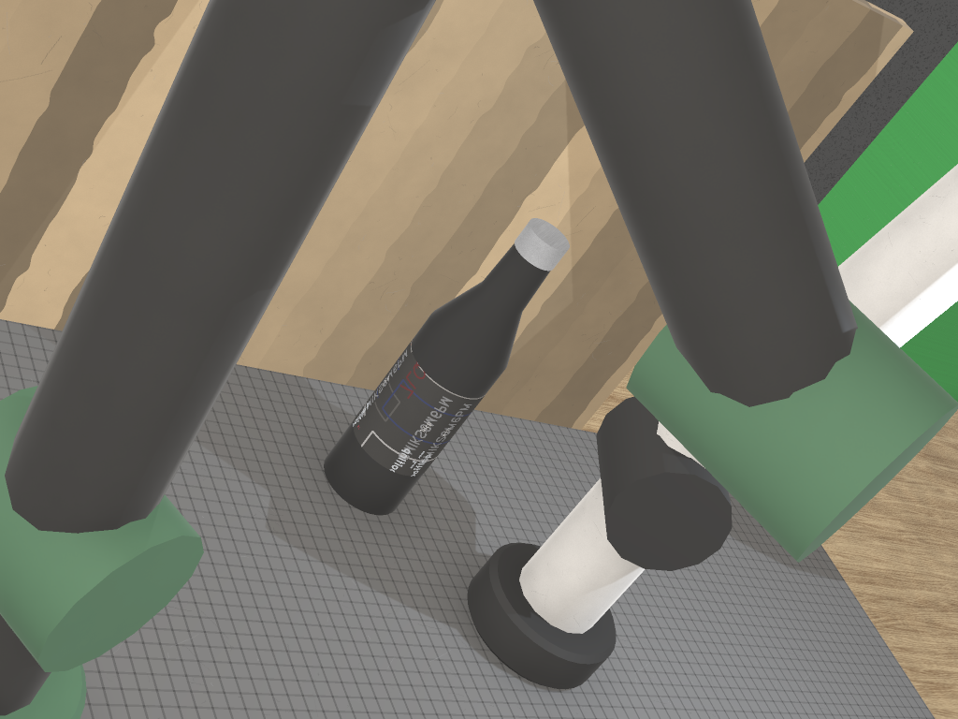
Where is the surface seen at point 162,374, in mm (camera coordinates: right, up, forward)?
(-120, -6, 594)

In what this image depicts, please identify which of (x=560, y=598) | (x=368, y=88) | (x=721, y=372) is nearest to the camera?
(x=368, y=88)

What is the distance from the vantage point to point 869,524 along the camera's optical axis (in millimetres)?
3030

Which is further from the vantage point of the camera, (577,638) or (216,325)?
(577,638)

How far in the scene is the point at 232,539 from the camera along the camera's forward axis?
961 millimetres

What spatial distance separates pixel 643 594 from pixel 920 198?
414 mm

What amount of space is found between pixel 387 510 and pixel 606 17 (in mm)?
624

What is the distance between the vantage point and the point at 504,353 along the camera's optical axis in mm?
1003

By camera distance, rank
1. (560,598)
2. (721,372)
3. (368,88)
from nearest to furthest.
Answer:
(368,88), (721,372), (560,598)

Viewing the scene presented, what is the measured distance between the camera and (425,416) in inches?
39.92

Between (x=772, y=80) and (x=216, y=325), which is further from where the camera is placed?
(x=216, y=325)

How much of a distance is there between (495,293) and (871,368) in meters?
0.430

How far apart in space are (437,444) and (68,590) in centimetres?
41.6

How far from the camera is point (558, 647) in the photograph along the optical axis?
3.308 ft

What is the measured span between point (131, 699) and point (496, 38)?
64.9 centimetres

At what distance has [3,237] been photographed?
1217 mm

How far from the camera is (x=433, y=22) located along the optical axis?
122.6 cm

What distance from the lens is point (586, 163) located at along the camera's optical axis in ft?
4.598

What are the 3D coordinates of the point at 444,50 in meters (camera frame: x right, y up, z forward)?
(-0.027, 0.246, 1.250)

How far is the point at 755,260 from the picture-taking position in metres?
0.539

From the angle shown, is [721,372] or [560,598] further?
[560,598]

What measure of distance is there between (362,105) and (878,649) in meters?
0.941

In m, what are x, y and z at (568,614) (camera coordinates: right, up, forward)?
(0.058, -0.165, 1.017)
